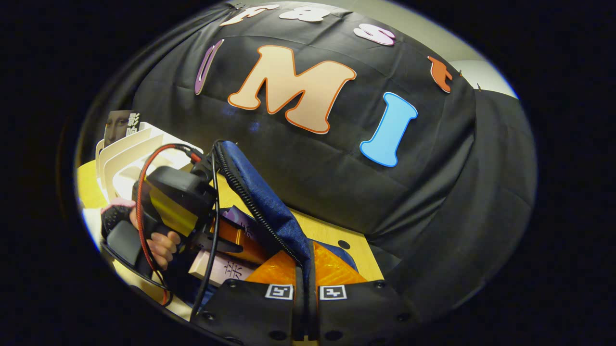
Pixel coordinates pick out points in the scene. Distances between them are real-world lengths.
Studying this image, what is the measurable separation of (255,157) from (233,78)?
36.2 cm

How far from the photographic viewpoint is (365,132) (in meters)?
0.463

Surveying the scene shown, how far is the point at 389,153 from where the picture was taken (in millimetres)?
480

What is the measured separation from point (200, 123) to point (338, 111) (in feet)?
1.775

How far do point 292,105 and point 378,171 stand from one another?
38.3 centimetres

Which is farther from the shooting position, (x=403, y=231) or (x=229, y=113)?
(x=403, y=231)

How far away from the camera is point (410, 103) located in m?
0.416

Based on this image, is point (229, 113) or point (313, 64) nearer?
point (313, 64)

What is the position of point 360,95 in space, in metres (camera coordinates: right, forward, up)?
(0.166, 0.418, 0.305)

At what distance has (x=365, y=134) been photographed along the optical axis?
465 mm

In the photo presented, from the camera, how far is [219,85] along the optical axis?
0.417m

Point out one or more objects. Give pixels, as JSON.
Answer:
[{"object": "red cable", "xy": [139, 192]}, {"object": "book", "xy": [221, 269]}, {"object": "white bookshelf", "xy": [125, 149]}]

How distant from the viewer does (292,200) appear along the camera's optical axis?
22.47 inches

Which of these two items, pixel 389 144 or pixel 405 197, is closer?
pixel 389 144

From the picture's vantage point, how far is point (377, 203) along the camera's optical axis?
548 mm

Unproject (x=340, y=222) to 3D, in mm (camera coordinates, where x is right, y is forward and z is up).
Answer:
(127, 591, -205)

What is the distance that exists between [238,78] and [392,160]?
64.9 cm

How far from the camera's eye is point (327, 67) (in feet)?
1.234
